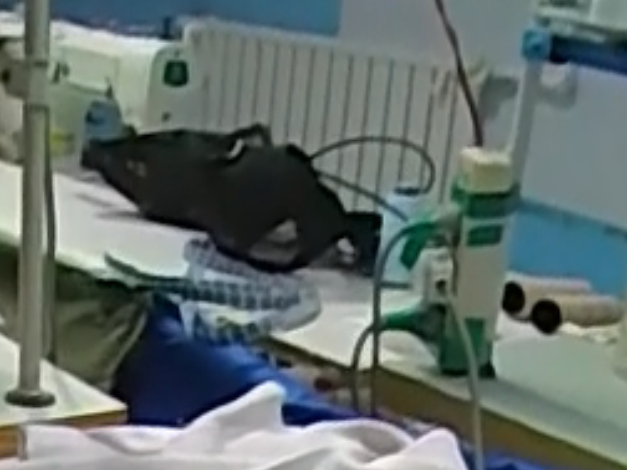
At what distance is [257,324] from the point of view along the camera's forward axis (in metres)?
1.397

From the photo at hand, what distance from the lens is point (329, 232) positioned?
5.442 feet

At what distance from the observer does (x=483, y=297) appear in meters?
1.202

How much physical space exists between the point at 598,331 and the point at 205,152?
0.561 metres

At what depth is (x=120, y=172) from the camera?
2.043 metres

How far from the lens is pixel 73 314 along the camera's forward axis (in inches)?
63.42

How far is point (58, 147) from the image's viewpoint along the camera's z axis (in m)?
2.378

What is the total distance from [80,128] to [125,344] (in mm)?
886

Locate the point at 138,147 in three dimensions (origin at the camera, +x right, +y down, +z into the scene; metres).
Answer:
(-0.246, -0.121, 1.967)

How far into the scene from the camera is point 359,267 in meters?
1.719

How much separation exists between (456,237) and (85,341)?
573 millimetres

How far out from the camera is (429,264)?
46.97 inches

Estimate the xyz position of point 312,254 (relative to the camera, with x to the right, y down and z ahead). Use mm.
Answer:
(-2, 25, 1710)

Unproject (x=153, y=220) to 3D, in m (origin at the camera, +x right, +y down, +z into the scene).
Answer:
(-0.226, -0.021, 1.965)

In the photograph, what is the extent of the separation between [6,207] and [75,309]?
0.361m

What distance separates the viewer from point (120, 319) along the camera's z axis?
1.531 m

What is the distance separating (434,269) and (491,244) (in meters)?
0.055
